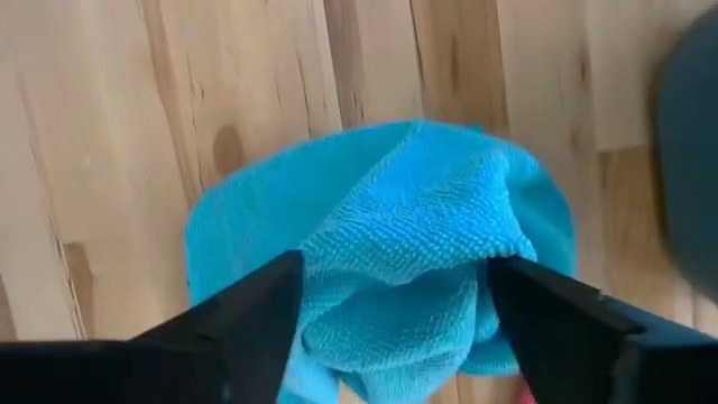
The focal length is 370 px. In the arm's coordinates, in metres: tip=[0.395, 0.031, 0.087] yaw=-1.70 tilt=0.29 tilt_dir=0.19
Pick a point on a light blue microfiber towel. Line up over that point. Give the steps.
Light blue microfiber towel: pixel (393, 253)
Going straight down, the gripper lands at: (400, 264)
Gap right in the picture: about -0.003 m
Gap up in the picture: about 0.006 m
Picture right, in the arm's axes = (cos(yaw), sin(yaw)) = (cos(-1.70), sin(-1.70)) = (-0.129, -0.992)
Picture up, in the arm's axes = (-sin(yaw), cos(yaw)) = (0.992, -0.129)
Move = gap right * picture right + gap up * picture up = -0.003 * (-0.129, -0.992) + 0.006 * (0.992, -0.129) = (0.006, 0.002) m
New position = tip + move = (0.395, 0.031) + (0.006, 0.002) = (0.401, 0.033) m
Distance to move = sqrt(0.006^2 + 0.002^2) = 0.006 m
Lined up before moving (within 0.02 m)? 0.006 < 0.02, so yes
